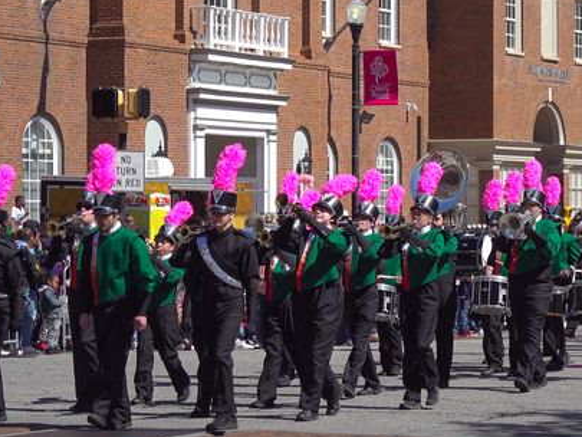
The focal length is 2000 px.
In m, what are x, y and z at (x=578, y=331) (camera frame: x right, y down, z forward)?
(4.81, 1.89, 33.44)

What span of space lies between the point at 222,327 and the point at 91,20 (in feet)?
63.6

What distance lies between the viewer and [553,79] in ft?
166

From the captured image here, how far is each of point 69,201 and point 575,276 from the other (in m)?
9.90

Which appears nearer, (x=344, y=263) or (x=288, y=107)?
(x=344, y=263)

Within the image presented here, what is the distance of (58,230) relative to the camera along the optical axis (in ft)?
59.9

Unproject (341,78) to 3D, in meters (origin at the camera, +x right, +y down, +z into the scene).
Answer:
(1.07, -2.97, 42.37)

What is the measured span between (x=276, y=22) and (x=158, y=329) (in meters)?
20.7

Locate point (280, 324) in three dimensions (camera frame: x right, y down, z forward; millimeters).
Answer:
(-93, 975, 18469)

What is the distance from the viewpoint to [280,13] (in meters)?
39.2

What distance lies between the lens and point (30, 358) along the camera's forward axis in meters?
24.5

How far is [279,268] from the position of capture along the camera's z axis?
1819 cm

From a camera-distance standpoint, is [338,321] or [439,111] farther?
[439,111]

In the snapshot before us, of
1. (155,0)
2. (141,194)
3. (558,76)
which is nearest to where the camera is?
(141,194)

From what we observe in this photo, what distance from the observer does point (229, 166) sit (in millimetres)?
17572

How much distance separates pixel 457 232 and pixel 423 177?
289 cm

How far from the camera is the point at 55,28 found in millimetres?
33718

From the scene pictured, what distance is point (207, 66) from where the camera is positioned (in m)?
36.7

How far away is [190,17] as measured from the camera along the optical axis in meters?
36.2

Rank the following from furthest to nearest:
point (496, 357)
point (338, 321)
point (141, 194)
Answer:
point (141, 194), point (496, 357), point (338, 321)

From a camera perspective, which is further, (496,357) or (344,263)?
(496,357)

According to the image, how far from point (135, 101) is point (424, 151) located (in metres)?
23.2

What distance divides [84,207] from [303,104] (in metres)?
22.7
